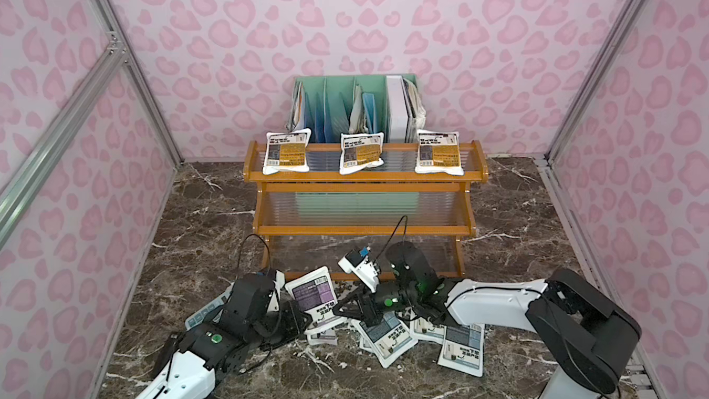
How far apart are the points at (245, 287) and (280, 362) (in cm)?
31.4
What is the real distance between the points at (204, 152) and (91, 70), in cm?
43.7
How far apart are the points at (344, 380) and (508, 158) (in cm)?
83.4
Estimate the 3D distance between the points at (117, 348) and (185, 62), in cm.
70.5
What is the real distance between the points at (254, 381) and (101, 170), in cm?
59.6
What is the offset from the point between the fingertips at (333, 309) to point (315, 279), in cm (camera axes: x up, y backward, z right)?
5.7, -2.7, -3.9
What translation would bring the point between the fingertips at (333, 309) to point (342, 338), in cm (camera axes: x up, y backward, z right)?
-8.3, -6.2, 1.8
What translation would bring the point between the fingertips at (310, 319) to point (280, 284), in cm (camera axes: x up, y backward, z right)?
8.1, 3.6, -5.7
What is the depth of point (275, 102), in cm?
112.3
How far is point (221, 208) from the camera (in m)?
1.124
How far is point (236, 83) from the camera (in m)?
1.075
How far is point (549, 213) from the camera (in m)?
1.102
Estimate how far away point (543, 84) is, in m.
1.081
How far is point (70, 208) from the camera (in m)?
0.816
